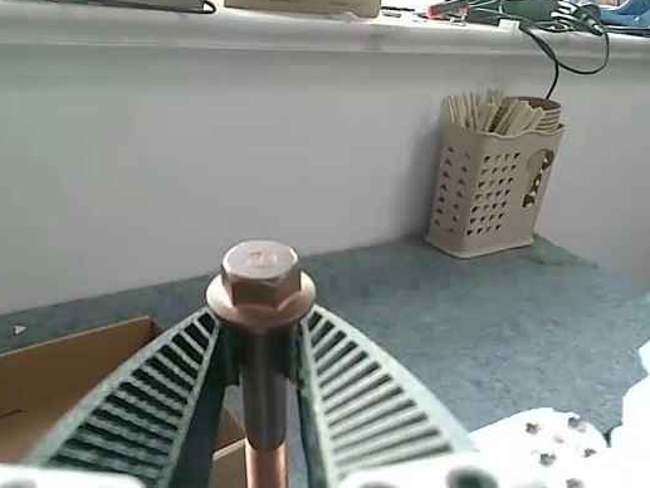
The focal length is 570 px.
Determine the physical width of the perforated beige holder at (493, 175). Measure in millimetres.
about 141 mm

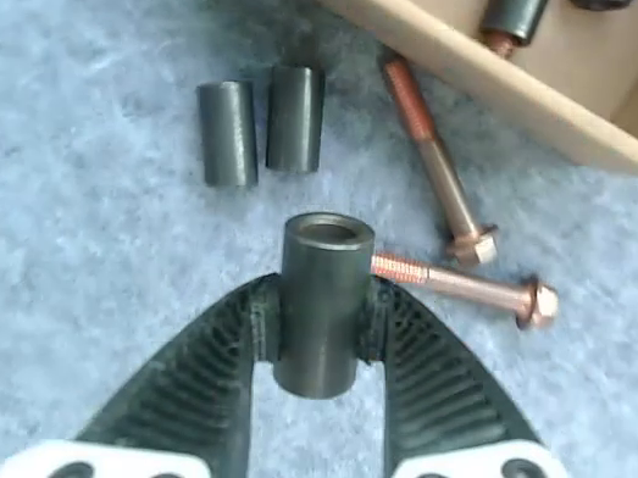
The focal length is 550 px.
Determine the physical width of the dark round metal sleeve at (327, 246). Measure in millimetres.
about 16 mm

